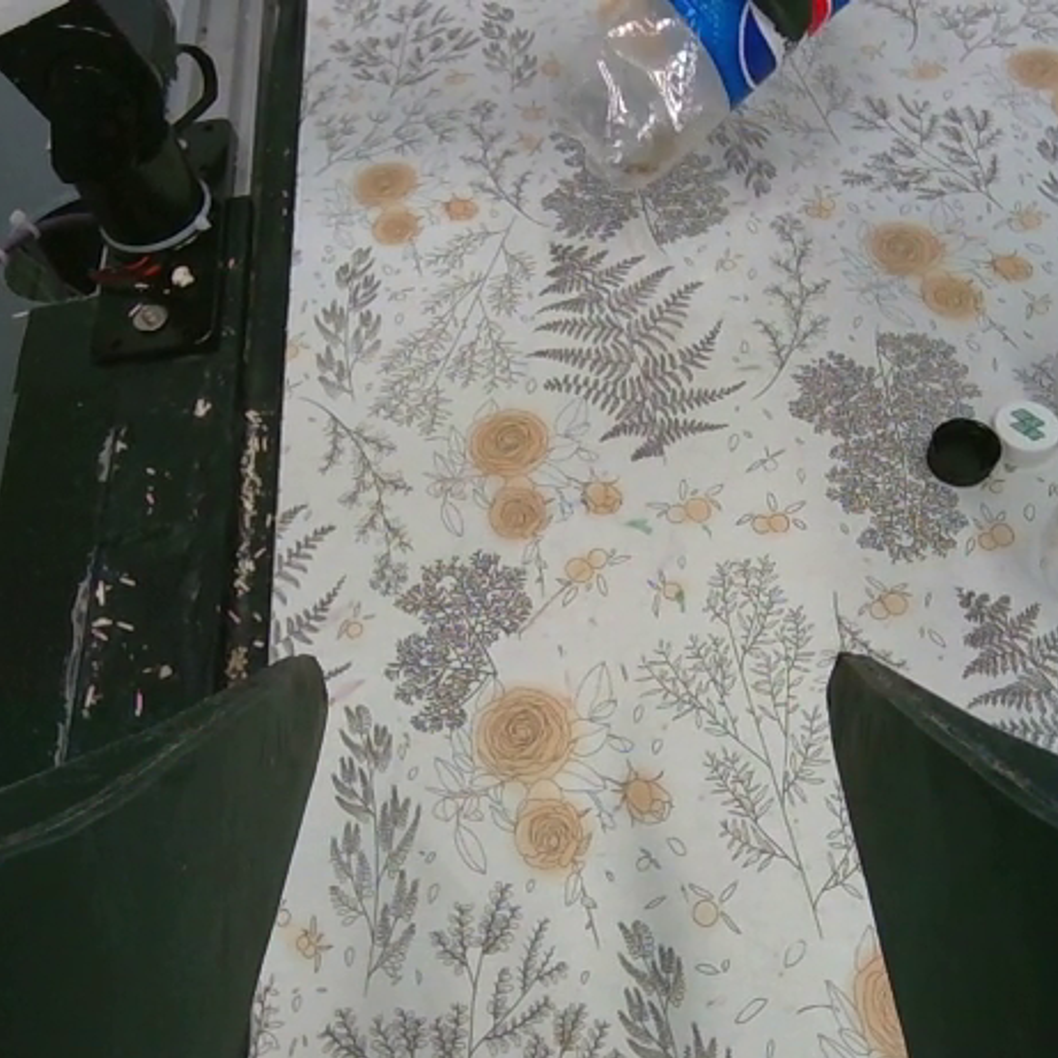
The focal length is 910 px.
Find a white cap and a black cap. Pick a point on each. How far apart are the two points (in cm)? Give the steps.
White cap: at (1029, 430), depth: about 40.1 cm
Black cap: at (962, 457), depth: about 40.6 cm
Gap across the image: about 3.1 cm
Depth gap = 40.6 - 40.1 = 0.5 cm
Straight-line distance = sqrt(gap across the image^2 + depth gap^2) = sqrt(3.1^2 + 0.5^2) = 3.1 cm
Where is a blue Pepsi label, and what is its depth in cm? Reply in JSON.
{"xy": [749, 35], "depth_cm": 40.8}
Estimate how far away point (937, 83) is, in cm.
54.3
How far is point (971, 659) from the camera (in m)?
0.36
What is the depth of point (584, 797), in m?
0.35
